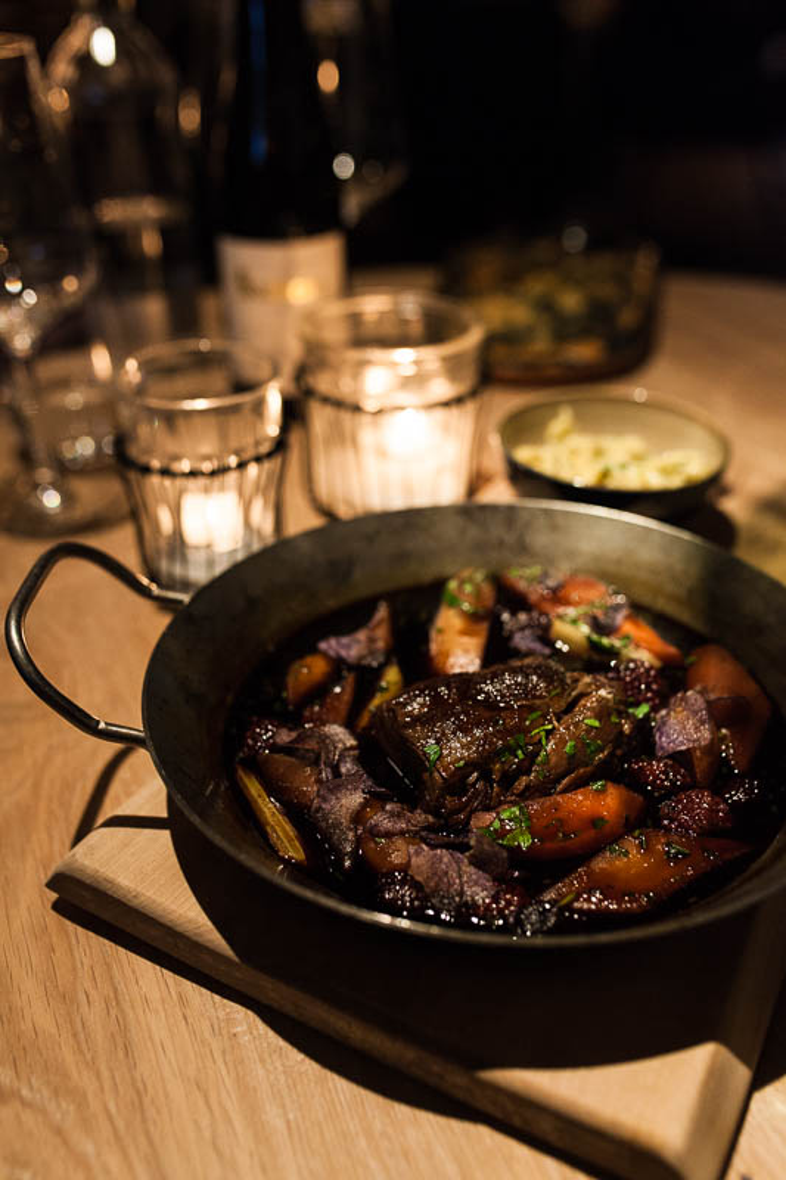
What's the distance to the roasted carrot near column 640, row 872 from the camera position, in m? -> It's about 0.386 m away.
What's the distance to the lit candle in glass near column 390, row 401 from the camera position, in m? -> It's about 0.575 m away.
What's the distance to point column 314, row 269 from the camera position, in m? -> It's about 0.660 m away.
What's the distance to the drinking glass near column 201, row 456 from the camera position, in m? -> It's about 0.549 m away.
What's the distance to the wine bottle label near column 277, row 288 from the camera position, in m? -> It's about 0.660 m away.
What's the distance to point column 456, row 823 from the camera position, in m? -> It's about 0.402 m away.
